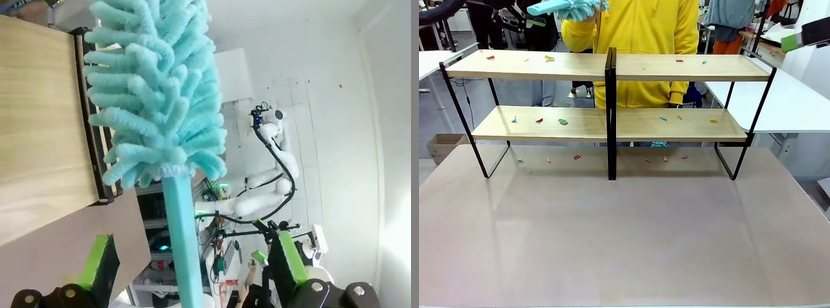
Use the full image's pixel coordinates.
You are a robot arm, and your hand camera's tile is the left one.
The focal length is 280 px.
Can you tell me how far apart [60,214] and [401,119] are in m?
2.907

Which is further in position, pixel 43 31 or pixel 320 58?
pixel 320 58

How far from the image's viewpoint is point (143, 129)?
117mm

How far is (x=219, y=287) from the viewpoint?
78.90 inches

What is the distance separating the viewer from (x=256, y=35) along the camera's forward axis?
315.3cm

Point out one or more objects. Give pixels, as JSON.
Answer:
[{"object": "handle", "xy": [183, 262]}]

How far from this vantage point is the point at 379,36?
2281 mm

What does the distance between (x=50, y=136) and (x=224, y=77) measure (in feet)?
6.584

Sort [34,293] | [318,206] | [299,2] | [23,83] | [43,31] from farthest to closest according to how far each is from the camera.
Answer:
[318,206] → [299,2] → [43,31] → [23,83] → [34,293]

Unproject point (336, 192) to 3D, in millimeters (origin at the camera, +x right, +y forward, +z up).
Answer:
(1655, 3223, -467)

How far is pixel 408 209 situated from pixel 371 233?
1.033 metres

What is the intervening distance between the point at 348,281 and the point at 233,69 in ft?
10.929

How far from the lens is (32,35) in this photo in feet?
0.722

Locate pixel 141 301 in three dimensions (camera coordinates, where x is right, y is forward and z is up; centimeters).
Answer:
(-57.9, 226.6, -135.1)

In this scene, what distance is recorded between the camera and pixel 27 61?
8.41 inches

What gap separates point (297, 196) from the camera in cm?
337.4

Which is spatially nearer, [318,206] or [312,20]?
[312,20]

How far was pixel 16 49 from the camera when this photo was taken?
19.9 centimetres
